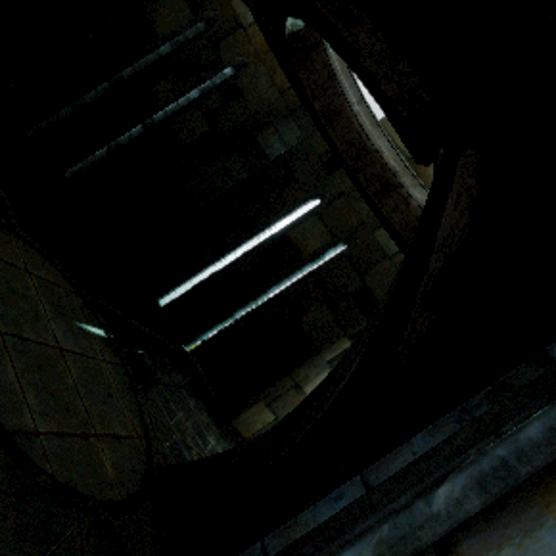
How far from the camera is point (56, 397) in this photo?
6047mm

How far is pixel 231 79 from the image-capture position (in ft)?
32.5

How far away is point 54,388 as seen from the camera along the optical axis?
6112 millimetres

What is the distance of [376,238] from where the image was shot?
10544 millimetres

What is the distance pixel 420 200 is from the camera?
25.0ft

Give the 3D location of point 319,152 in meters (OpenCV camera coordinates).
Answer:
(0.74, -2.29, 10.62)

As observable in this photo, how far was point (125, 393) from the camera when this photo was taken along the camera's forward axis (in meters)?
7.68

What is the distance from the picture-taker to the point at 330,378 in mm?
5430

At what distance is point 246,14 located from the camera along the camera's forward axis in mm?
9377

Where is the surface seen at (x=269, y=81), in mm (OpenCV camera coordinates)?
(-141, -3411, 10102)

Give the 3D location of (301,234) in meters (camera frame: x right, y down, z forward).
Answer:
(0.43, -0.84, 10.74)

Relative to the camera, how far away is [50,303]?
7.12 meters
